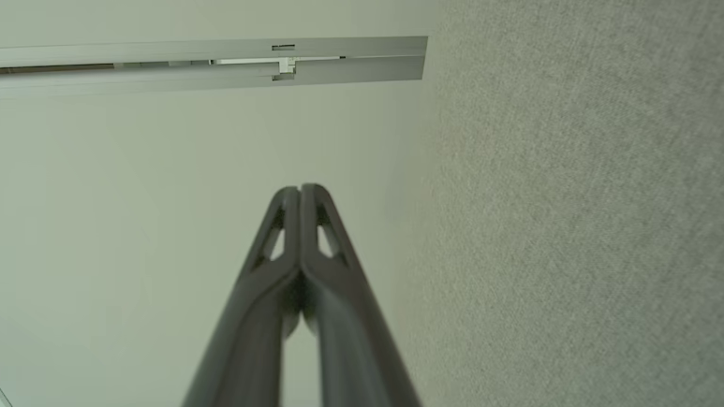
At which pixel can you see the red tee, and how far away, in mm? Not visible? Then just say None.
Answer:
None
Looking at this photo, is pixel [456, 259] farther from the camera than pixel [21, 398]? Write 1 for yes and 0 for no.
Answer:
0
